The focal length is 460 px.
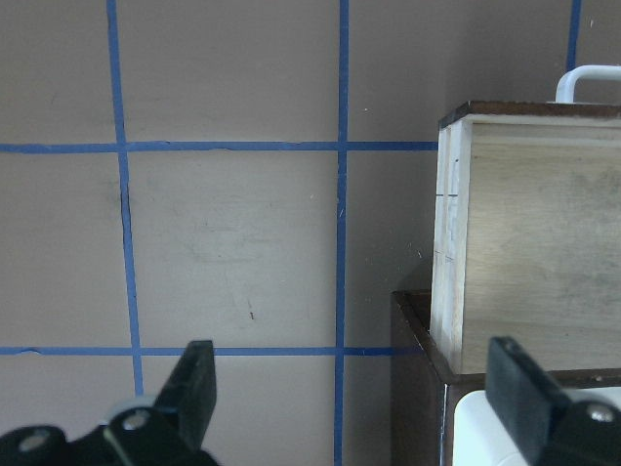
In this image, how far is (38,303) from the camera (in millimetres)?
527

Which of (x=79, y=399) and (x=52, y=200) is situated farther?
(x=79, y=399)

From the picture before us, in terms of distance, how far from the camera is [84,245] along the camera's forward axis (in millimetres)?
515

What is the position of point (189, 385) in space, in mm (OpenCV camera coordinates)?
(-31, 39, 118)

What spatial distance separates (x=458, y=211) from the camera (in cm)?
33.7

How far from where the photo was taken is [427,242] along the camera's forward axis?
0.51m

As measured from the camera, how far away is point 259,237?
0.51m

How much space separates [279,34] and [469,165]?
257 mm

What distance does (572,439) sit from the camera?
0.09 metres

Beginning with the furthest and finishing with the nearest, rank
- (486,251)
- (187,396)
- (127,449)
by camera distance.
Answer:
(486,251) > (187,396) > (127,449)

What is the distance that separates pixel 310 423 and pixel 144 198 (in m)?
0.33

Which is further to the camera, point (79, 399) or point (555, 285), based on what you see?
point (79, 399)

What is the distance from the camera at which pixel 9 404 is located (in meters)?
0.55

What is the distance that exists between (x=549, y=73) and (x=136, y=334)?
54.0 cm

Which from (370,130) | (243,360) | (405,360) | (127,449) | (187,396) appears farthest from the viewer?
(243,360)

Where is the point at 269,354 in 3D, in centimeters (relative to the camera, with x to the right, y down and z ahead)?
(-4.8, 14.2, 53.4)

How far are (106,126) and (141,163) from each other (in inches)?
2.05

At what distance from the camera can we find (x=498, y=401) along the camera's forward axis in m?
0.13

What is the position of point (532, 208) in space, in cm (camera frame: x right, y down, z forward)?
(18.8, -2.1, 38.2)

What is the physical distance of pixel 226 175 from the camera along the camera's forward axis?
499 millimetres

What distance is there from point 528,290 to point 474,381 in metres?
0.12

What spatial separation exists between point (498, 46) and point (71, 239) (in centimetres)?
50.7

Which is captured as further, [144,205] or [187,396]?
[144,205]
